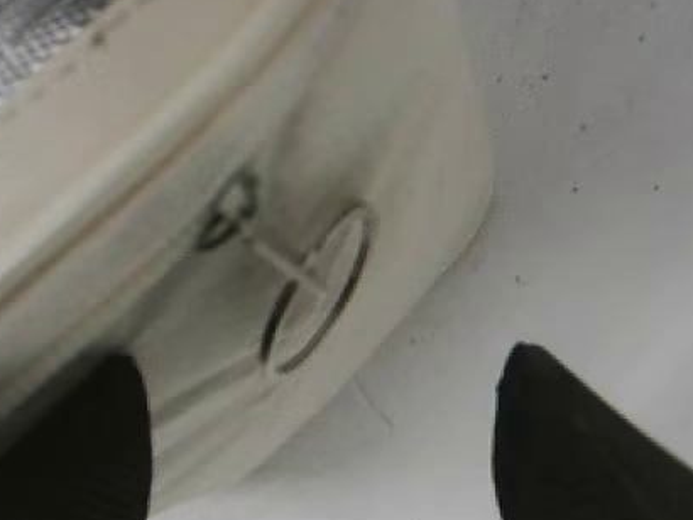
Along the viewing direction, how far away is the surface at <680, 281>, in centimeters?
18 cm
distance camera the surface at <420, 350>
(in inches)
7 in
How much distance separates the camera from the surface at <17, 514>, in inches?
3 in
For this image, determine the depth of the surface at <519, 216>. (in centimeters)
19 cm
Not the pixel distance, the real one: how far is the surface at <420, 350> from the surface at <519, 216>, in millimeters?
38 mm
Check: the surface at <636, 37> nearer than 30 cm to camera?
yes
